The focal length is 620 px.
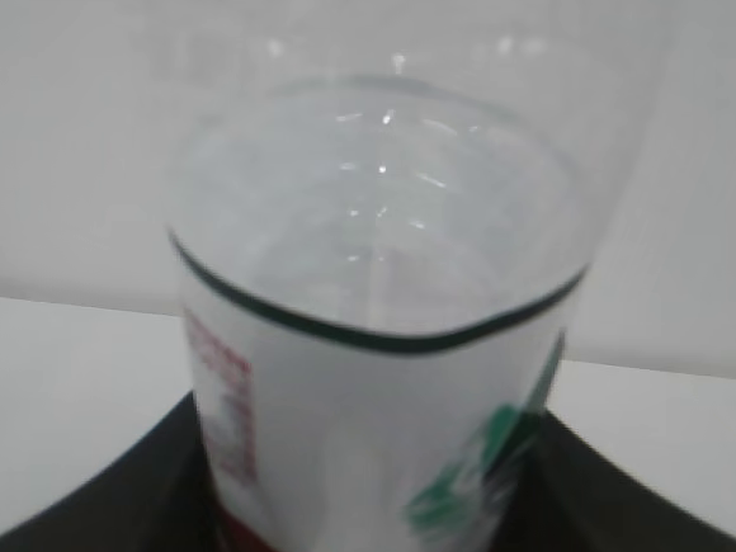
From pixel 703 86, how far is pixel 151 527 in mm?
344

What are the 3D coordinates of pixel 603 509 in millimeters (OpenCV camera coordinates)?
(27, 27, 74)

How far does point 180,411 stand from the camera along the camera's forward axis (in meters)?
0.097

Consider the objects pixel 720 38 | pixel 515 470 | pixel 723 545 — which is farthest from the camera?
pixel 720 38

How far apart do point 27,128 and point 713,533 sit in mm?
418

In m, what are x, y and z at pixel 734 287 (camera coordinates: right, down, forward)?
(0.221, 0.007, 0.383)

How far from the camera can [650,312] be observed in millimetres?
401

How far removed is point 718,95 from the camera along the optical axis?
325 mm

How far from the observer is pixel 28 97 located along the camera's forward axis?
14.63 inches

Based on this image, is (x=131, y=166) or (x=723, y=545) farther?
(x=131, y=166)

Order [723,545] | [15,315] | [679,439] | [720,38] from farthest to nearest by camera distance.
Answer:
[15,315] > [679,439] > [720,38] > [723,545]

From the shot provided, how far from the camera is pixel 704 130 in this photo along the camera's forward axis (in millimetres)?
335

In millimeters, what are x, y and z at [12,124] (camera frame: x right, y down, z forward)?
(-221, -94, 383)

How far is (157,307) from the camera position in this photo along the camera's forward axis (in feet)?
1.480

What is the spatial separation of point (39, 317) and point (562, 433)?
0.428m

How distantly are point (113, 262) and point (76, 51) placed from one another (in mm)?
144

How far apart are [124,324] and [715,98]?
38.5 cm

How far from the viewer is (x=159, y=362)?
1.302 ft

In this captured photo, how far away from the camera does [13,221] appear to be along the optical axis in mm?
425

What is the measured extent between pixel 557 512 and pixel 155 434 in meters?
0.056

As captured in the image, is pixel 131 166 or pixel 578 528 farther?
pixel 131 166

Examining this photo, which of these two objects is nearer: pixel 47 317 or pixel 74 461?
pixel 74 461

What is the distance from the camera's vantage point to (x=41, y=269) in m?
0.446
